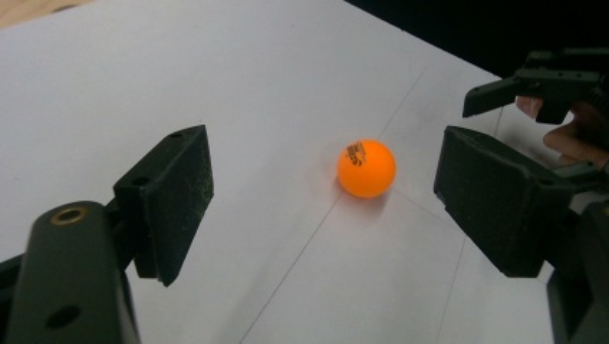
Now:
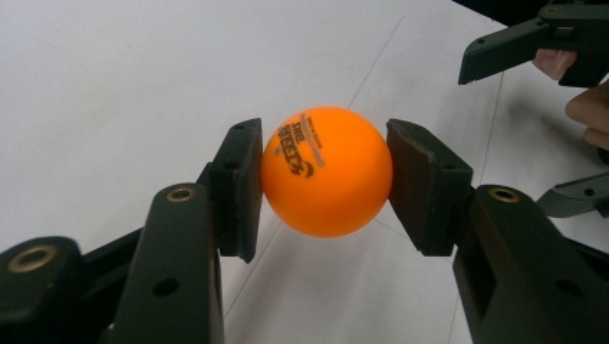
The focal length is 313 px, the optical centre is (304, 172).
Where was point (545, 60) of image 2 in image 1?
[524, 105]
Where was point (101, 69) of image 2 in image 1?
[228, 92]
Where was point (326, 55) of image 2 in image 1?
[370, 93]
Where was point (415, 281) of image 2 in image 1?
[432, 239]
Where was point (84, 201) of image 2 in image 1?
[225, 167]
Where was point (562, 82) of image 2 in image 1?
[537, 120]
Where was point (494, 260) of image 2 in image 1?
on the gripper
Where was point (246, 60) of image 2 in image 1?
[317, 93]
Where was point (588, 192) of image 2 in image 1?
moved
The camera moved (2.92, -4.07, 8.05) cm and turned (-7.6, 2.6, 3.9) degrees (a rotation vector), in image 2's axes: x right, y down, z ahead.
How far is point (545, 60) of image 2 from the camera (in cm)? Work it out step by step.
In image 1: (524, 105)
Lens distortion: small
With the camera's turn undone = (524, 105) rotated by (7.6, -2.6, -3.9) degrees = (505, 48)
Shift in x = 505 - 545 = -40 px
Pixels from centre = 505 - 304 = 201 px
Depth = (focal length × move right - pixels from centre × move ahead) / shift = (313 × 2.92 - 201 × 8.05) / (-40) = (913.96 - 1618.05) / (-40) = -704.09 / (-40) = 17.6 cm
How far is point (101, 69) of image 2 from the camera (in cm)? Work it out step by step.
In image 1: (228, 92)
Lens distortion: small
With the camera's turn undone = (228, 92) rotated by (7.6, -2.6, -3.9) degrees = (202, 51)
Shift in x = 202 - 101 = 101 px
Pixels from centre = 202 - 304 = -102 px
Depth = (focal length × move right - pixels from centre × move ahead) / shift = (313 × 2.92 - (-102) × 8.05) / 101 = (913.96 - (-821.1)) / 101 = 1735.06 / 101 = 17.2 cm
